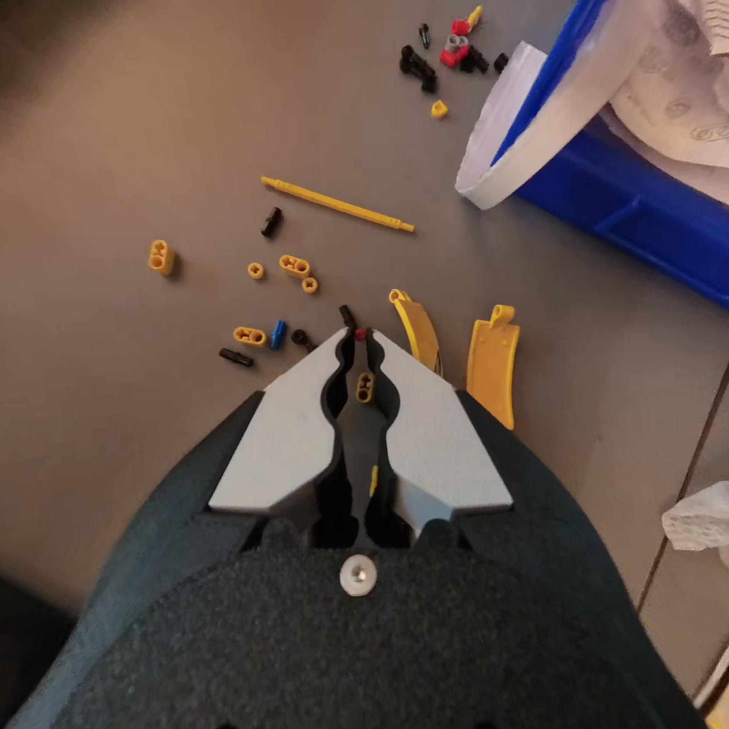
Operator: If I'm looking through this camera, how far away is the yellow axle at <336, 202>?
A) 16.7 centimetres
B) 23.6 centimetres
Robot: A
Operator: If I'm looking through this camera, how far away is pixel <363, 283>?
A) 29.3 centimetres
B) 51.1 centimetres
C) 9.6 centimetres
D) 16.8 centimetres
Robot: D
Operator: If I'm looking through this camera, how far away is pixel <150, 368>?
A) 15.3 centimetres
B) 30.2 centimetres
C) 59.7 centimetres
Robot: A
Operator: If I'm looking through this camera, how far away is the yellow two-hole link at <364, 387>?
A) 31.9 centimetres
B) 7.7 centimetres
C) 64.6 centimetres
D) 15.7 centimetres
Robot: D
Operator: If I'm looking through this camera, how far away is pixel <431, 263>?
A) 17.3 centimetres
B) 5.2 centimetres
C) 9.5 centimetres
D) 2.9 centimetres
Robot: A
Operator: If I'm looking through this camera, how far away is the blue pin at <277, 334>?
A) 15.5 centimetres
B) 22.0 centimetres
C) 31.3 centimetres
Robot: A
